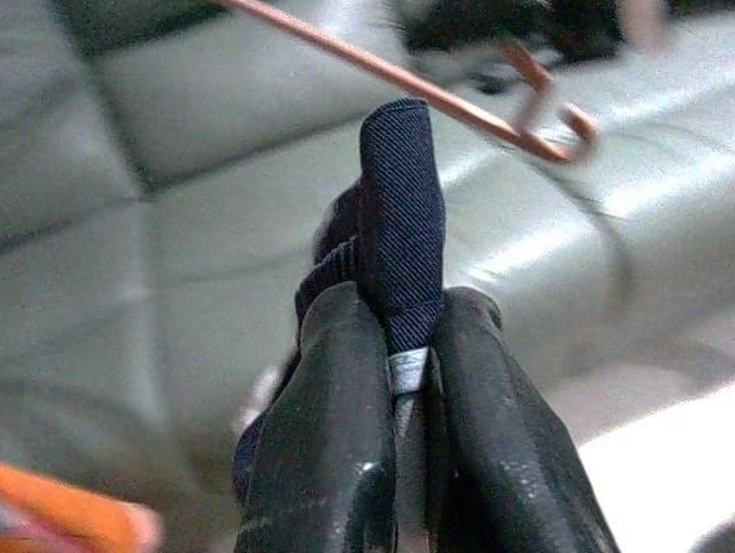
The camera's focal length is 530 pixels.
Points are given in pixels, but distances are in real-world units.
Euclidean the spot at (203, 126)–the spot at (5, 271): 37.4 centimetres
range the spot at (411, 147) to the spot at (465, 267): 54.6 centimetres
d_depth(the spot at (203, 126), the spot at (411, 147)): 79.7 centimetres
the spot at (145, 128) camera range: 87.6 centimetres
nearest pick (the spot at (5, 271), the spot at (68, 437)): The spot at (68, 437)
the spot at (636, 275) range from camera: 69.8 centimetres
